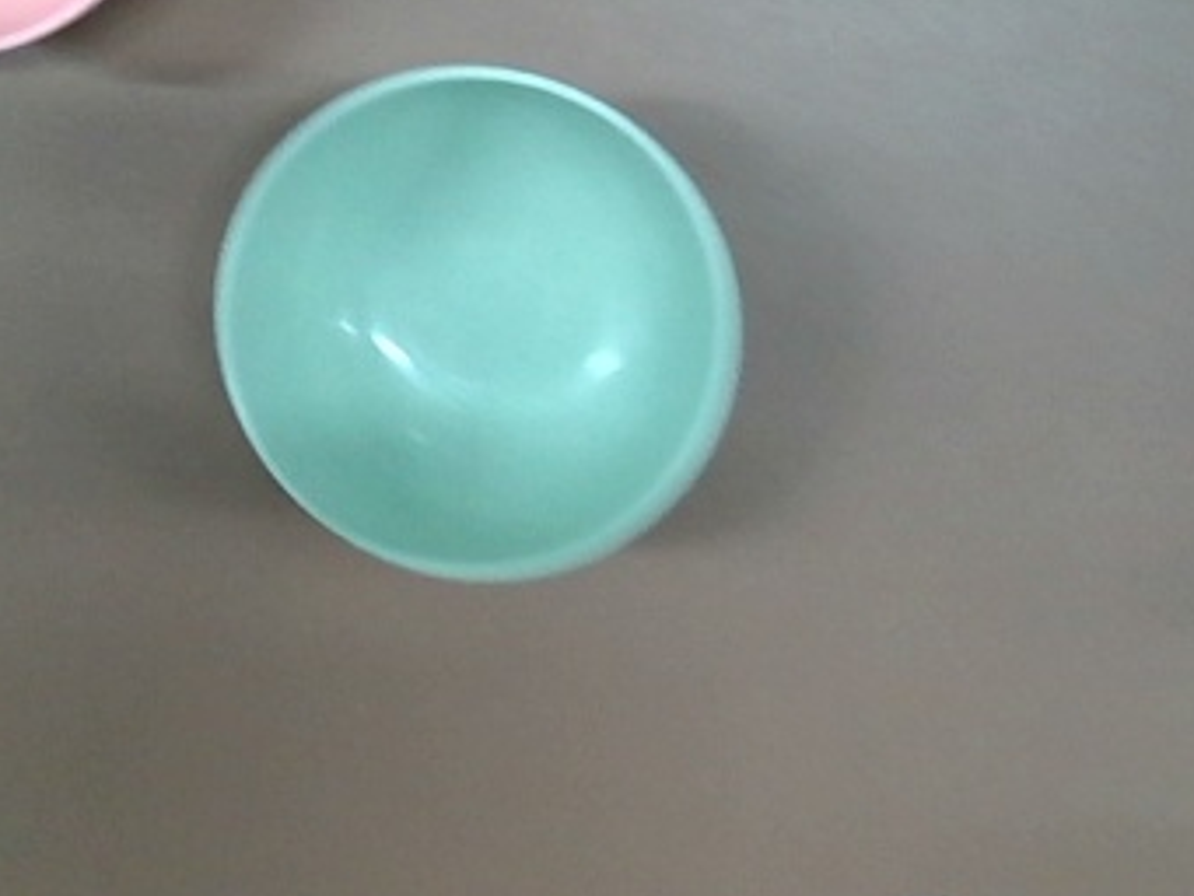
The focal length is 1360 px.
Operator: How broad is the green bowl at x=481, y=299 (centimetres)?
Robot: 14.1 cm or so.
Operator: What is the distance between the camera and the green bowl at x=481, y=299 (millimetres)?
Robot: Estimated at 403 mm.
